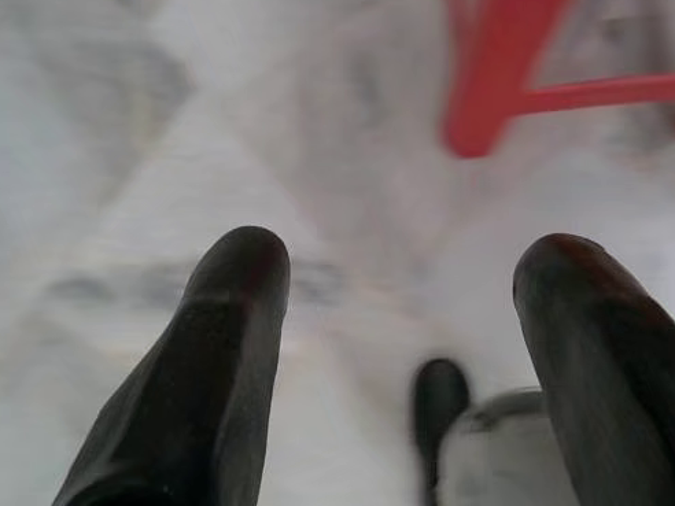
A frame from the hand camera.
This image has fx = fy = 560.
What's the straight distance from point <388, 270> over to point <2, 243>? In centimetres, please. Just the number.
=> 53.4
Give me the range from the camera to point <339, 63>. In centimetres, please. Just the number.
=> 76.6
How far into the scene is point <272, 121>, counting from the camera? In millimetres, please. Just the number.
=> 757
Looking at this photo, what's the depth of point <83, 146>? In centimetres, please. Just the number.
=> 78.8
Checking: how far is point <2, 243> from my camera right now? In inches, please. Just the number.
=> 30.8
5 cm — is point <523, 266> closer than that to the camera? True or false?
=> false
